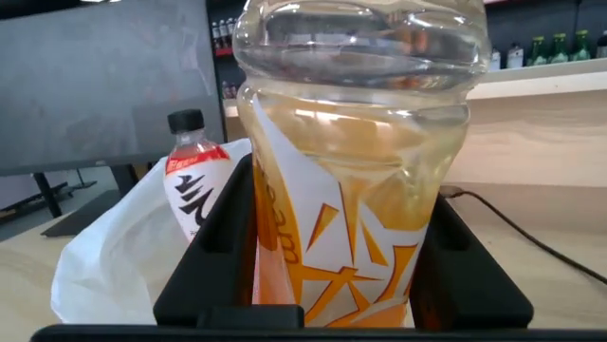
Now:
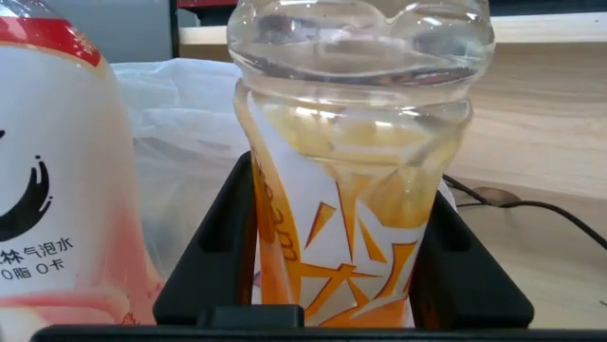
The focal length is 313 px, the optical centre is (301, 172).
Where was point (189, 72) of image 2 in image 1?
[247, 146]
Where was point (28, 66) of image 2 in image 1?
[216, 165]
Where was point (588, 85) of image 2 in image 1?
[489, 114]
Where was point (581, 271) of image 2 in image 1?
[486, 230]
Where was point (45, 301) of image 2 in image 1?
hidden
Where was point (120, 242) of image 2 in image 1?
hidden
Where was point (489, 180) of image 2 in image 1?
[445, 182]
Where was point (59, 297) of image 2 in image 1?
hidden
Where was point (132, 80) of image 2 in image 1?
hidden
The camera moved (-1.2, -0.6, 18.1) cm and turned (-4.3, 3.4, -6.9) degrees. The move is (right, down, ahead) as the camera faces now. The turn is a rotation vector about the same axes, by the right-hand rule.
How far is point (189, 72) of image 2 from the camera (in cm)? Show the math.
In image 1: (247, 146)
Lens distortion: small
Corrected for the turn = (247, 146) rotated by (4.3, -3.4, 6.9) degrees = (232, 114)
Disparity in x = 232 - 189 = 43 px
Pixels from centre = 232 - 301 = -69 px
Depth = (focal length · move right - pixels from centre · move ahead) / disparity = (313 · (-1.2) - (-69) · 18.1) / 43 = (-375.6 - (-1248.9)) / 43 = 873.3 / 43 = 20.3 cm
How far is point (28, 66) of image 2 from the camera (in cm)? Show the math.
In image 1: (216, 165)
Lens distortion: small
Corrected for the turn = (216, 165) rotated by (4.3, -3.4, 6.9) degrees = (198, 130)
Disparity in x = 198 - 28 = 170 px
Pixels from centre = 198 - 301 = -103 px
Depth = (focal length · move right - pixels from centre · move ahead) / disparity = (313 · (-1.2) - (-103) · 18.1) / 170 = (-375.6 - (-1864.3)) / 170 = 1488.7 / 170 = 8.8 cm
